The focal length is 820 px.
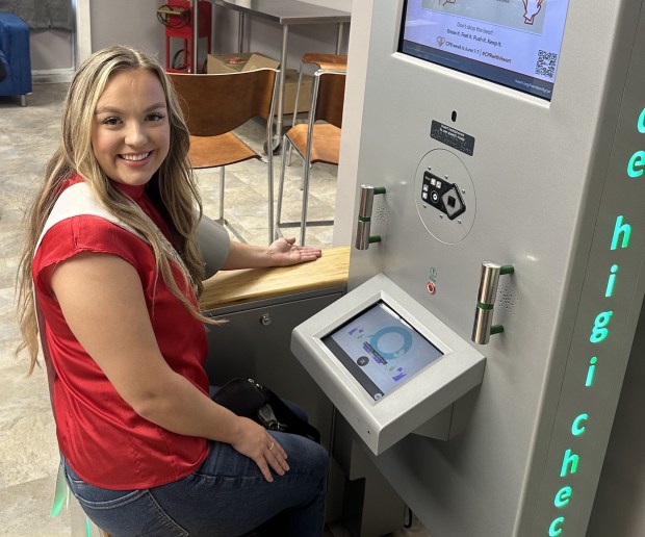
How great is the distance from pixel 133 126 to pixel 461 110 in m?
0.51

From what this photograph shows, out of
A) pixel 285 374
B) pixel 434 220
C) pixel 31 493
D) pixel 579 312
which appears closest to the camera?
pixel 579 312

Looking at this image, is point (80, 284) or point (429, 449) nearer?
point (80, 284)

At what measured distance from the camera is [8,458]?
222 cm

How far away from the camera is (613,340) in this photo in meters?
1.15

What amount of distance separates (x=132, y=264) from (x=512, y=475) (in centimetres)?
65

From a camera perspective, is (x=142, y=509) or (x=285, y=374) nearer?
(x=142, y=509)

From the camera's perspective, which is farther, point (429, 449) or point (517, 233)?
point (429, 449)

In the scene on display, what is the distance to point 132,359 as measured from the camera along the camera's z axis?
1.22 m

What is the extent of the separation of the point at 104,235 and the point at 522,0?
67 centimetres

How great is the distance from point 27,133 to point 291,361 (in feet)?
13.3

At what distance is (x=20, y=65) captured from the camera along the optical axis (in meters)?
5.73

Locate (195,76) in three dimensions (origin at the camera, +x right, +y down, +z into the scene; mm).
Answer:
(-453, -682, 2926)

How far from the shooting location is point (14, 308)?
304 cm

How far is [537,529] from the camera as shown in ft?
4.16

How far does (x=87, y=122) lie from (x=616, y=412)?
959 millimetres

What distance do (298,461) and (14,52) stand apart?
199 inches

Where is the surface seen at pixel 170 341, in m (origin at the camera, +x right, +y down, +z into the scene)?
(-0.25, 0.12, 1.35)

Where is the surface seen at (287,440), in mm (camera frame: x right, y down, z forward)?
(-62, 305, 1461)

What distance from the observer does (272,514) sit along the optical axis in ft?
4.82

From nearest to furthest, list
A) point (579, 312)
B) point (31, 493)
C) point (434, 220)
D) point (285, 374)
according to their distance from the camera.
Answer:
point (579, 312) < point (434, 220) < point (285, 374) < point (31, 493)

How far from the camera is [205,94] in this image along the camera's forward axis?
302 centimetres

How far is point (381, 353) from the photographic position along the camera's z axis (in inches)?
54.0
